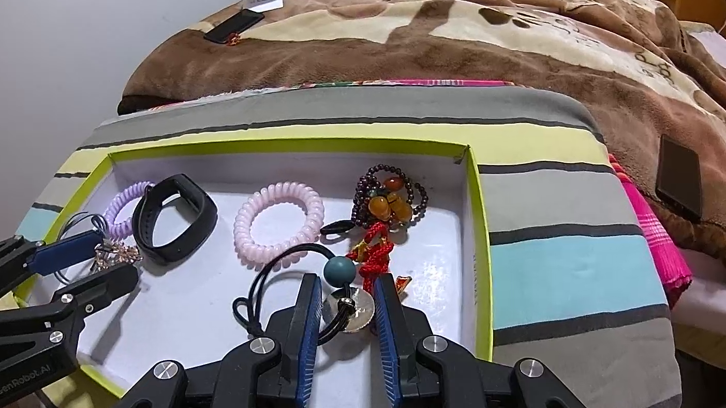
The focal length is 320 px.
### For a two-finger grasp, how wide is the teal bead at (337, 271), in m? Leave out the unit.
0.013

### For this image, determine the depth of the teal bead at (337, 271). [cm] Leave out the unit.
12.3

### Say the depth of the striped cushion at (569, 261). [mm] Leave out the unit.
125

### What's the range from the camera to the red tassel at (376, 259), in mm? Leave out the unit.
132

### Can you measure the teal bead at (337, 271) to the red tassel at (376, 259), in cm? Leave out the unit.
1.9

